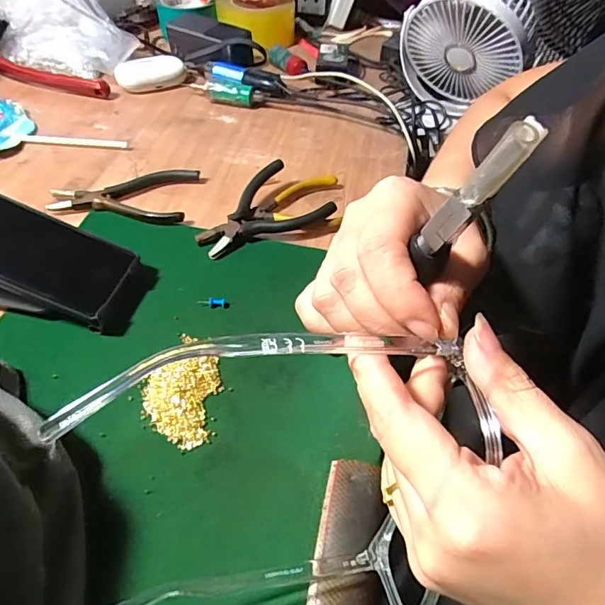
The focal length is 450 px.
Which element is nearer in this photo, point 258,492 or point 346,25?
point 258,492

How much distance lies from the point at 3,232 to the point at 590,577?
0.41m

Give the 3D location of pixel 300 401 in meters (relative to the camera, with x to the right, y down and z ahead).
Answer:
(-0.002, 0.071, 0.327)

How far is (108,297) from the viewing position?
35.4cm

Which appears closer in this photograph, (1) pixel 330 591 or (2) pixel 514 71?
(1) pixel 330 591

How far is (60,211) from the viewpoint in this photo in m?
0.44

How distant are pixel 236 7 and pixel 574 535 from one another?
2.607 feet

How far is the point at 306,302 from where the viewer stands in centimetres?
21.2

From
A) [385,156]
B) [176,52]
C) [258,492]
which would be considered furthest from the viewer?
[176,52]

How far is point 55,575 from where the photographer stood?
237 millimetres

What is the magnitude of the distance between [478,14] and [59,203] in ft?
1.55

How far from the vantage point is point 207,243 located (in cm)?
42.4

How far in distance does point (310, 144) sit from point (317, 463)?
39.2 cm

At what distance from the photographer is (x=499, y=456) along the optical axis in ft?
0.51

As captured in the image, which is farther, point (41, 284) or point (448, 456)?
point (41, 284)

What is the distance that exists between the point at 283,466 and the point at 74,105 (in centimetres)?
54.7

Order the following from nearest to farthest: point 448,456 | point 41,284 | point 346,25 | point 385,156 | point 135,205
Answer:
point 448,456 < point 41,284 < point 135,205 < point 385,156 < point 346,25

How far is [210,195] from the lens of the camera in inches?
18.92

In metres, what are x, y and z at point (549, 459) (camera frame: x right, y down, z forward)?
(0.076, 0.049, 0.140)

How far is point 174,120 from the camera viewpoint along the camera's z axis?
57.1 cm

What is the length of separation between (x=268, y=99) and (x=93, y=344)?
0.40m

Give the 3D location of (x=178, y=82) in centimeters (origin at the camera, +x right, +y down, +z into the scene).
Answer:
(-17.1, -30.3, 62.5)

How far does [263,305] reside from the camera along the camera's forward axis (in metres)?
0.38
